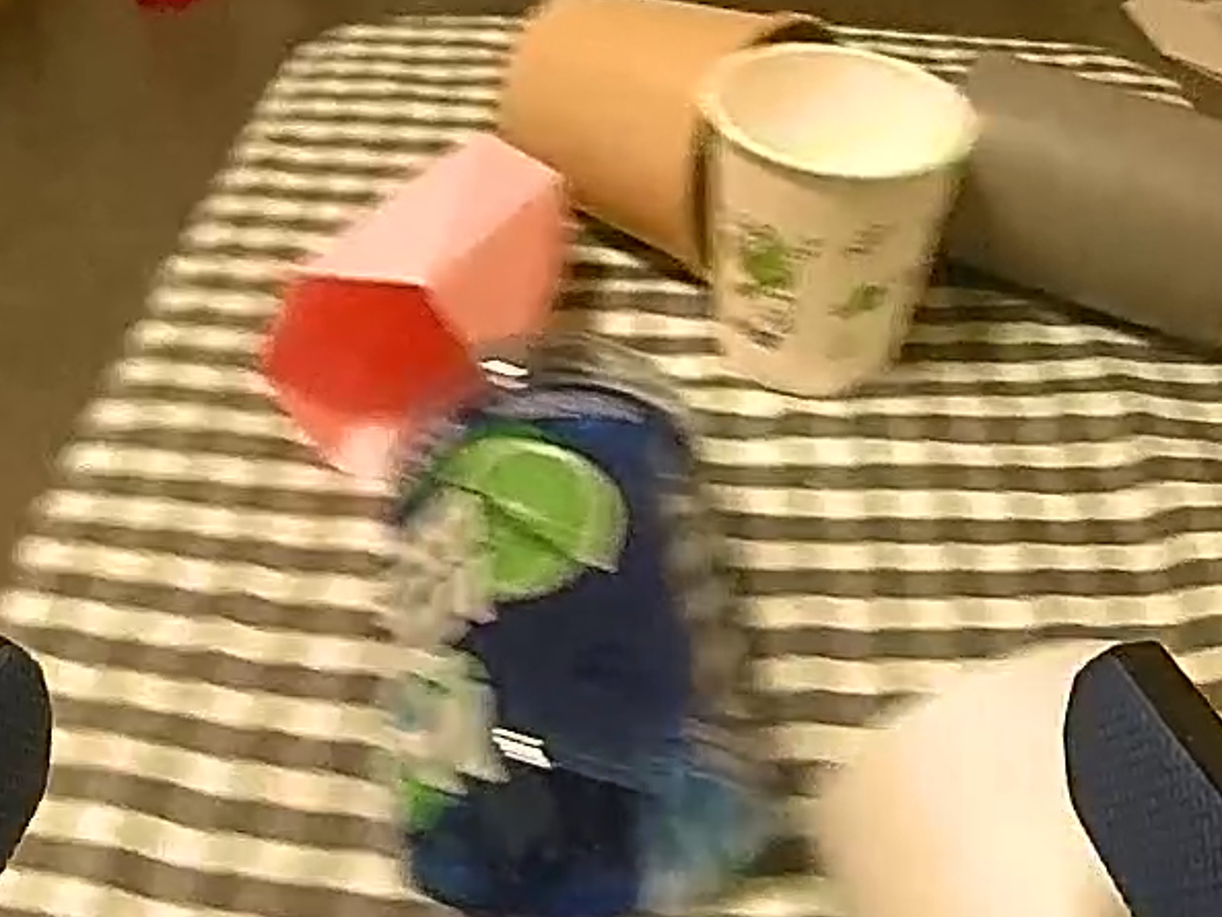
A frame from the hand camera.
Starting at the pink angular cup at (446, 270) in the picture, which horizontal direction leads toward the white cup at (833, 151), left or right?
Right.
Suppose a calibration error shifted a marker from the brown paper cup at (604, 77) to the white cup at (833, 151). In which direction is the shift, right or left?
Right.
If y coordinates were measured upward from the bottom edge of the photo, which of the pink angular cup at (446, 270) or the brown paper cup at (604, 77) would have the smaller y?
The pink angular cup.
